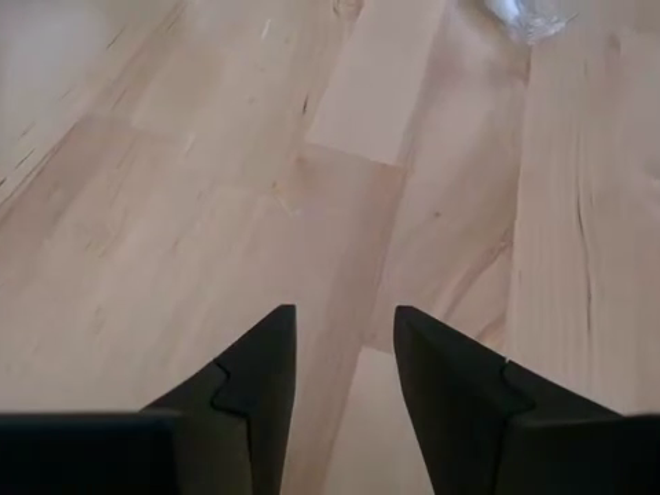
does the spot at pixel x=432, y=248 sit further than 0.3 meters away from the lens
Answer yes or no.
No
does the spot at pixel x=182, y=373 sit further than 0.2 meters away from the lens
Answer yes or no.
No
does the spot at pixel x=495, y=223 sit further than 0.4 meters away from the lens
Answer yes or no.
No
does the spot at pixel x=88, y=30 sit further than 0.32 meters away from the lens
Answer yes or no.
No
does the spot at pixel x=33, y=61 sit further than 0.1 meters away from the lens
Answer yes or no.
Yes
